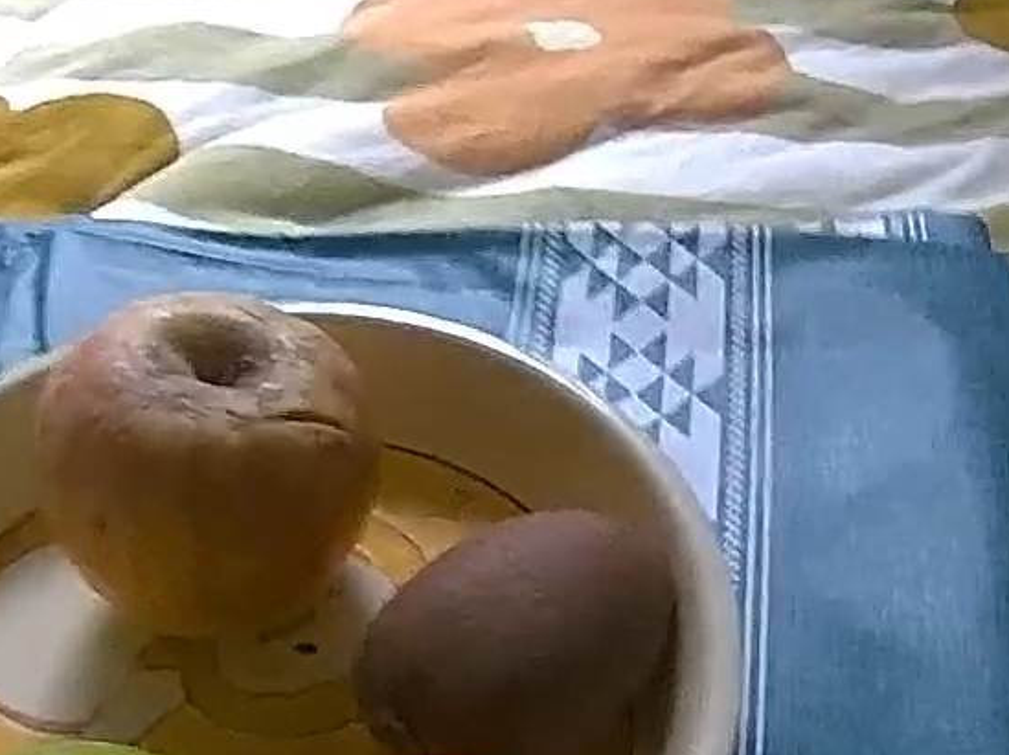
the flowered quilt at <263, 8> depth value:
88.9 cm
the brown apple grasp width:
6.7 cm
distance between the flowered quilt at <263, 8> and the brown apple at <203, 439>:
72.7 cm
